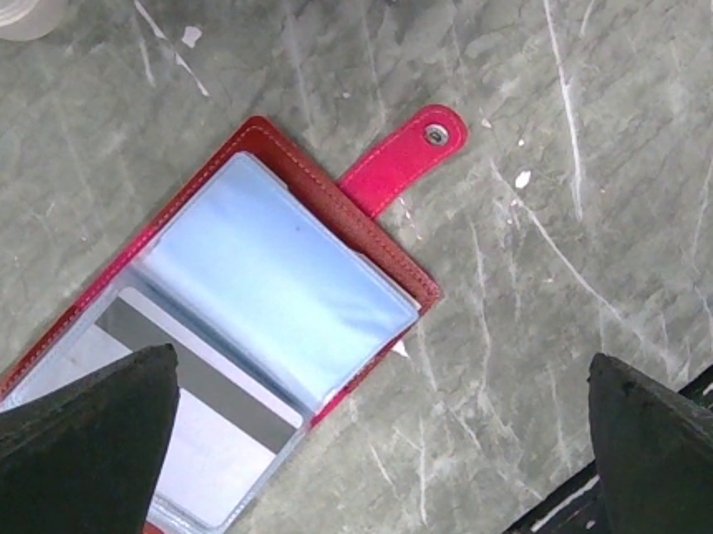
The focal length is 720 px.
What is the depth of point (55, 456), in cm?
9.9
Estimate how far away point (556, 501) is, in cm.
34.7
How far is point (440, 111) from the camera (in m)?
0.276
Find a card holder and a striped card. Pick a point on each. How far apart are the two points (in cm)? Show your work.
Card holder: pixel (279, 269), depth ≈ 27.2 cm
Striped card: pixel (213, 435), depth ≈ 27.2 cm
Difference in the image plane ≈ 6.8 cm
Depth difference = 27.2 - 27.2 = 0.0 cm
Straight-line distance = √(difference in the image plane² + depth difference²) = √(6.8² + 0.0²) = 6.8 cm
